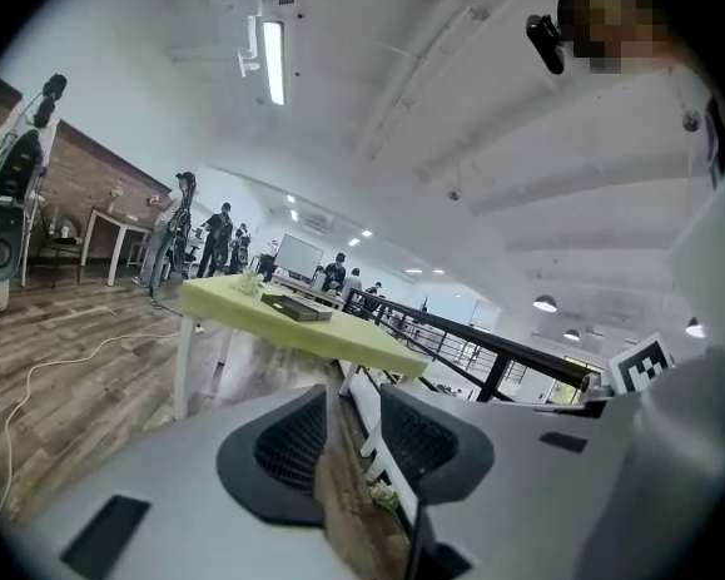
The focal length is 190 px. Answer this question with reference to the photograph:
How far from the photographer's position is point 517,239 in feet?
12.47

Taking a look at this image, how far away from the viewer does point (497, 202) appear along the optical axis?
311.6 centimetres

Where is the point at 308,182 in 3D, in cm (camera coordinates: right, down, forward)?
(-91.5, -188.1, 296.6)

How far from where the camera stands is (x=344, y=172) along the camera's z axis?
312.2 cm

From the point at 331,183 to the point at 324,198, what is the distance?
31.4 cm

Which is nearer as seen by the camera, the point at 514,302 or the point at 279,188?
the point at 279,188

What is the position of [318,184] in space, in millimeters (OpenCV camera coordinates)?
(-747, -1846, 3018)

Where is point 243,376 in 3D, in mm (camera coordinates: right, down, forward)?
(-933, 682, 1249)

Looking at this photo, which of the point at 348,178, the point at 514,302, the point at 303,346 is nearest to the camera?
the point at 303,346

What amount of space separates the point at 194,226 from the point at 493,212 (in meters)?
6.27

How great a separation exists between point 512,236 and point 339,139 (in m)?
4.31

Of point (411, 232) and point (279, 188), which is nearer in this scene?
point (279, 188)

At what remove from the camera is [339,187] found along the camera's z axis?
10.257 feet

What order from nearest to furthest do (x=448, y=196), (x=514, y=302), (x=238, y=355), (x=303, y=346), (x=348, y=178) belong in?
1. (x=303, y=346)
2. (x=238, y=355)
3. (x=448, y=196)
4. (x=348, y=178)
5. (x=514, y=302)

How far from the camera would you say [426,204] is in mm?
3604

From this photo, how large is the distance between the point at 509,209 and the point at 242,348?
16.059 ft

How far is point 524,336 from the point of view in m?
4.88

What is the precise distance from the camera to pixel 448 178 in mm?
3106

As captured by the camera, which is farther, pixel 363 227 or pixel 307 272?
pixel 307 272

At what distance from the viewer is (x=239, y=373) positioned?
1.25 metres

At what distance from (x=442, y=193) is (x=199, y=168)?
4.76 m

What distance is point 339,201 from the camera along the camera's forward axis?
3.15m

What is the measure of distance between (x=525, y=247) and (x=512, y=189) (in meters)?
1.95
